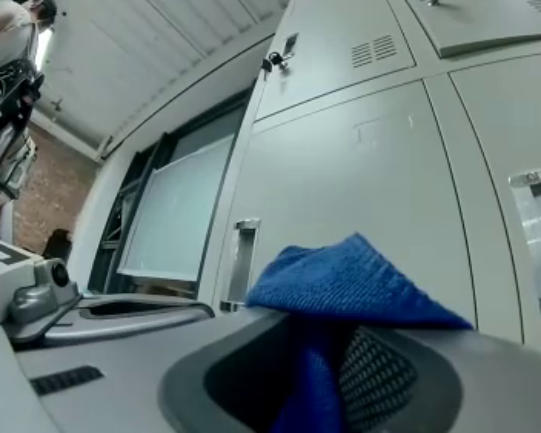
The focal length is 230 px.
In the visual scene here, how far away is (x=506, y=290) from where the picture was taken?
4.34 inches

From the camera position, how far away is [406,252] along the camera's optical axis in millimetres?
167

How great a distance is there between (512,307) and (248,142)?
0.378 metres

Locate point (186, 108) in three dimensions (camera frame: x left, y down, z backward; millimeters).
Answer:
(1080, -1319, -2704)

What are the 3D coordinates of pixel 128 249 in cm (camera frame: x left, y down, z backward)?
(166.7, 40.0, -260.2)

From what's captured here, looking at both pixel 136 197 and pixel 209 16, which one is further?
pixel 136 197

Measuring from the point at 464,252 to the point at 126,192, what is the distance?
404.0 cm

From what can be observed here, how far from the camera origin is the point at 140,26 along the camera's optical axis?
1964 mm

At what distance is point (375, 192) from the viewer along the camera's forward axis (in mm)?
202

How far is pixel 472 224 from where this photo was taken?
5.50 inches

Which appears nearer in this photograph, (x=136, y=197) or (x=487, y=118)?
(x=487, y=118)

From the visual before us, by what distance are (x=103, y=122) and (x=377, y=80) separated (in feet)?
15.793

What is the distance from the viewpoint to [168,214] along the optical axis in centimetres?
227.6

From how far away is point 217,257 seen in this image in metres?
0.302

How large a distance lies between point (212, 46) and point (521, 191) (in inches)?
112.02

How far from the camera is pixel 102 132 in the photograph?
392.8 cm

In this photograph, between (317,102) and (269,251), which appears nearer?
(269,251)

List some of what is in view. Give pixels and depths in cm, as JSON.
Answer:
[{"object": "locker doors", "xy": [497, 161], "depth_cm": 13.7}, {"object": "cloth", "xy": [335, 300], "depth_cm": 8.5}]
